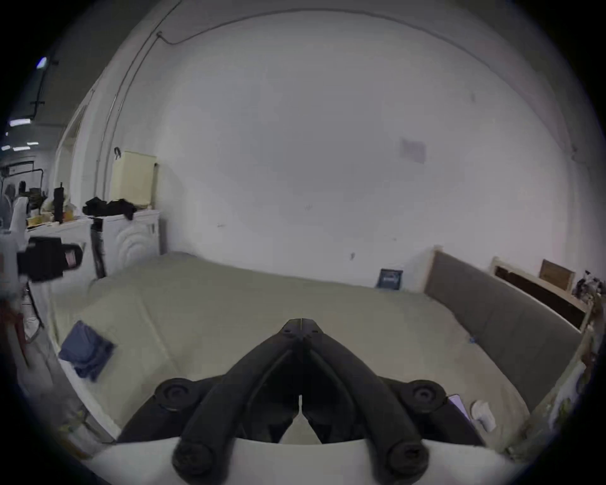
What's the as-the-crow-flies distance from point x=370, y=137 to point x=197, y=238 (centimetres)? 149.5
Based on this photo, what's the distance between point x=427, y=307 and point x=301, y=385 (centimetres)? 108.1
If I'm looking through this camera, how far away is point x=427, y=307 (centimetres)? 82.7
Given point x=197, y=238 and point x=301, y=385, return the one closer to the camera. point x=301, y=385
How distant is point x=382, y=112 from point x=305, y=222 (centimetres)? 96.8
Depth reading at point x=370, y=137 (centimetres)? 101.5
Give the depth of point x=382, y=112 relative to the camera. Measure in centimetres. 96.2
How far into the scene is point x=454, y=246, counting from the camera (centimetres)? 106.3
